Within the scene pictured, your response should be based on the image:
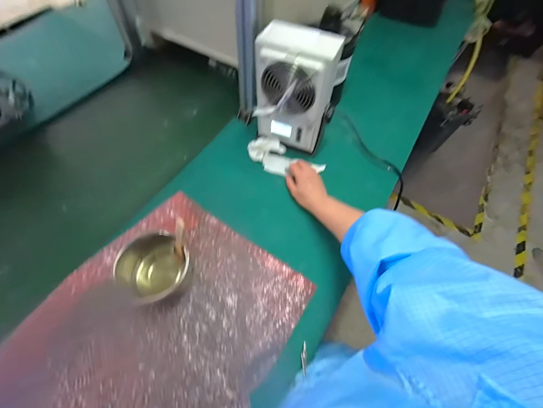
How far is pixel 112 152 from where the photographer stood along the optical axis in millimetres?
874

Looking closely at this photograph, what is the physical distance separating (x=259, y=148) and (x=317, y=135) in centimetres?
14.6

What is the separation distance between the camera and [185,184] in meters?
0.683

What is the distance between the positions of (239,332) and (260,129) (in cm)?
46.4

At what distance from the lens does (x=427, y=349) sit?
20.3 centimetres

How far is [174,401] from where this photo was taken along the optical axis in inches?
15.20

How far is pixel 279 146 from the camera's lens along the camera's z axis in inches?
24.94

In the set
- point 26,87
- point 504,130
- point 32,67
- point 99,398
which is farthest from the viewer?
point 504,130

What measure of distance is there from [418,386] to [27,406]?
53.8 centimetres

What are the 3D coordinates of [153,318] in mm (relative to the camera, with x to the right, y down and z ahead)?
(-210, 204, 444)

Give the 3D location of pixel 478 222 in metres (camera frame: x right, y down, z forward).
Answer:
(1.343, 0.120, 1.620)

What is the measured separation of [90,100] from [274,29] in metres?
0.663

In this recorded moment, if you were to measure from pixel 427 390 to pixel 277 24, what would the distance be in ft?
1.906

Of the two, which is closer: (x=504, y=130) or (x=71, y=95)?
(x=71, y=95)

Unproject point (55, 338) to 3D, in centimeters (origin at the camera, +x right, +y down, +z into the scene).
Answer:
(-36.1, 22.5, 41.7)

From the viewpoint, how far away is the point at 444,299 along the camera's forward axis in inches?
8.55

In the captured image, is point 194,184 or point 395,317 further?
point 194,184

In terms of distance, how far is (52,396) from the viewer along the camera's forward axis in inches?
15.01

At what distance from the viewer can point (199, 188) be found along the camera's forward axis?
0.700m

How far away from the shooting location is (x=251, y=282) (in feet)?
1.557

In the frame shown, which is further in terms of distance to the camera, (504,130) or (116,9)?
(504,130)

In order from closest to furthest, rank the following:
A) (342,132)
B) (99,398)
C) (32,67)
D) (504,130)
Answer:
(99,398) < (342,132) < (32,67) < (504,130)

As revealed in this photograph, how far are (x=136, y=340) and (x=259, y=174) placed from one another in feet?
1.546
